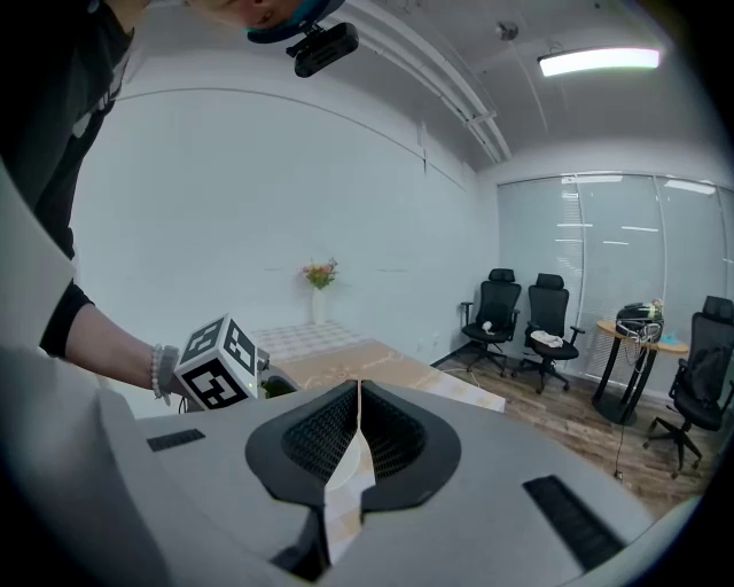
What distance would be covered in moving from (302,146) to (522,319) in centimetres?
276.4

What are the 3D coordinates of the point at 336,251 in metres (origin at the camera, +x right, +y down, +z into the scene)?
(-0.164, -0.245, 0.993)

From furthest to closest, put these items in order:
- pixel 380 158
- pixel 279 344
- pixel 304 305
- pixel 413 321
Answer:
1. pixel 413 321
2. pixel 380 158
3. pixel 304 305
4. pixel 279 344

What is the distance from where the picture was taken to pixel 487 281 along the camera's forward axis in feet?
6.385

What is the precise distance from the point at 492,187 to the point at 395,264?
6.709 ft

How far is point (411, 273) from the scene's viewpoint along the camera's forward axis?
136.2cm

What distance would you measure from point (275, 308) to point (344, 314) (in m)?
0.412

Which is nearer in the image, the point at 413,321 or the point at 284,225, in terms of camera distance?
the point at 284,225

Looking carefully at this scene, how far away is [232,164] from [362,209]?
78.3cm

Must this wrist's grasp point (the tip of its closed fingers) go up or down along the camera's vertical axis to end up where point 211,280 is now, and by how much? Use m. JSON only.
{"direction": "up", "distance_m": 0.114}

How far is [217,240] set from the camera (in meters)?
0.646

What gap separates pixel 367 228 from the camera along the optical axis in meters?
1.087

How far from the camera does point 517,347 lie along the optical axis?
174.3 centimetres

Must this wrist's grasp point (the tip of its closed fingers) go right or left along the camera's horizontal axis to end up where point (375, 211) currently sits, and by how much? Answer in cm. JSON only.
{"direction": "right", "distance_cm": 8.2}

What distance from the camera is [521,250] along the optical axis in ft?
5.558

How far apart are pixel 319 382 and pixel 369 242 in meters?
0.902

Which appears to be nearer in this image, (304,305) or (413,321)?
(304,305)

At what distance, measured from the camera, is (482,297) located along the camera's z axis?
197.5 cm

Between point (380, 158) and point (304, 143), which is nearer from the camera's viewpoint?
point (304, 143)

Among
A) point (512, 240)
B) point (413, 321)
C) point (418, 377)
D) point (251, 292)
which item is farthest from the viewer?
point (512, 240)

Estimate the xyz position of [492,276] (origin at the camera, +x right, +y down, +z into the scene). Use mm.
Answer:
(1635, -210, 1912)

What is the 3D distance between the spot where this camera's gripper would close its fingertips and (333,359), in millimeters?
503

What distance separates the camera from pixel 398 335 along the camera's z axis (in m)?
1.374

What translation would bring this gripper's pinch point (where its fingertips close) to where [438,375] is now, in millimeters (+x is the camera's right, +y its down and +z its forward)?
(232, 196, 366)

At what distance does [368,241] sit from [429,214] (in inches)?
28.79

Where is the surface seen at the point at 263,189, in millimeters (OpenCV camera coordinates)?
(-508, -521, 722)

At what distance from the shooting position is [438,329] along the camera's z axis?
1709 mm
